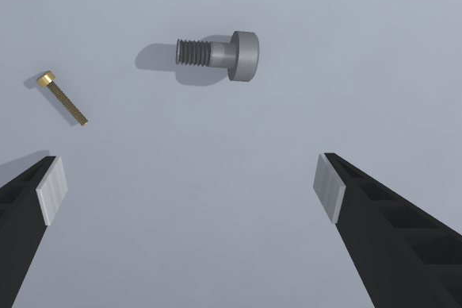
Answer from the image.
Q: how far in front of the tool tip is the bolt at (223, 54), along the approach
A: The bolt at (223, 54): 0.090 m.
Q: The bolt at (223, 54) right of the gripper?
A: yes
